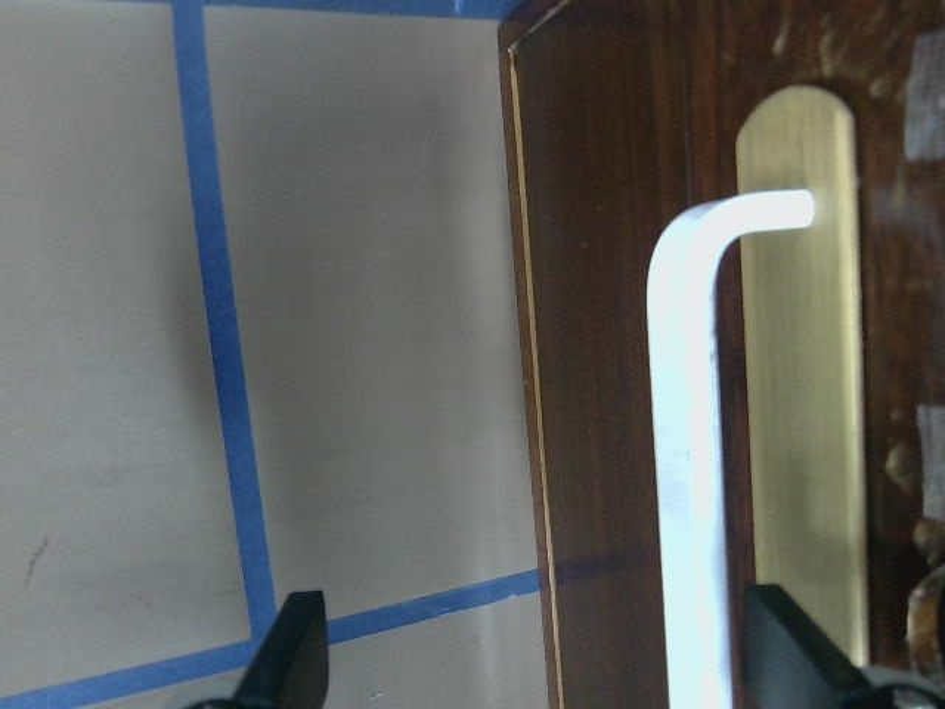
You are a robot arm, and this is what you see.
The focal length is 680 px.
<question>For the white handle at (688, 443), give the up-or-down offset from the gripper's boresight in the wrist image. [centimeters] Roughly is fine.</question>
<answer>up by 4 centimetres</answer>
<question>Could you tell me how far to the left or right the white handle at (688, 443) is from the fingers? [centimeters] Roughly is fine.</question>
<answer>right by 3 centimetres</answer>
